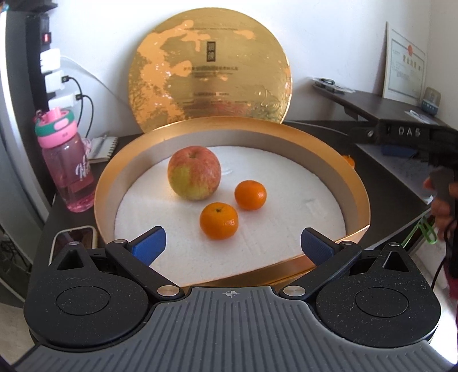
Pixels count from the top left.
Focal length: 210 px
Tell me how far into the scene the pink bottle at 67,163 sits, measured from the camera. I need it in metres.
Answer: Maybe 0.246 metres.
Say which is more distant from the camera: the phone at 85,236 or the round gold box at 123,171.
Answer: The round gold box is more distant.
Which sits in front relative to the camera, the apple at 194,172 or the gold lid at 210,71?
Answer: The apple is in front.
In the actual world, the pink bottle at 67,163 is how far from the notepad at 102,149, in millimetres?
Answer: 205 millimetres
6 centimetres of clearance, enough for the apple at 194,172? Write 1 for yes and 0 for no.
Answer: 0
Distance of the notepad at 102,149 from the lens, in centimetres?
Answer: About 43.4 centimetres from the camera.
